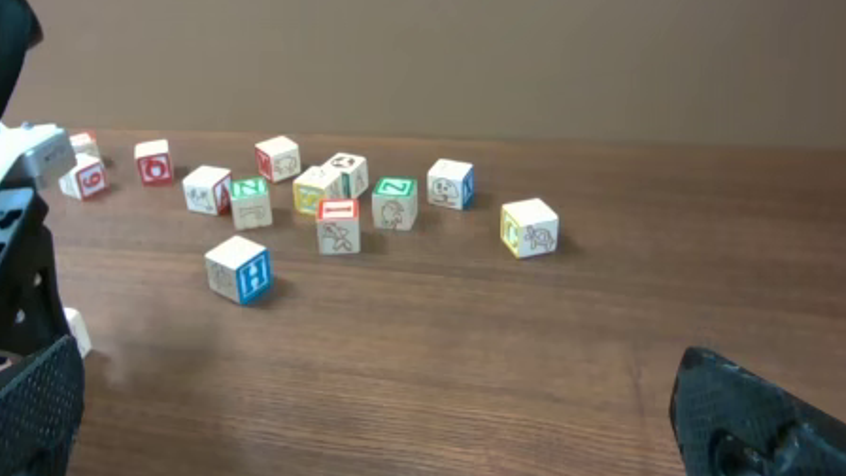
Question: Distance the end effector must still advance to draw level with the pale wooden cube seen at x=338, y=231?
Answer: ~313 millimetres

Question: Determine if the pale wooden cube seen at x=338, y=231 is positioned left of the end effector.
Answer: yes

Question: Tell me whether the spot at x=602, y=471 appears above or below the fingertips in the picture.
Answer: below

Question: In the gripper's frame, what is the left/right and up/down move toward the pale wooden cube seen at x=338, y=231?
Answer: 31 millimetres left; 169 millimetres down

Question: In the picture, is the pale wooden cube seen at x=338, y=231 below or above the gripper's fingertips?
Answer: above

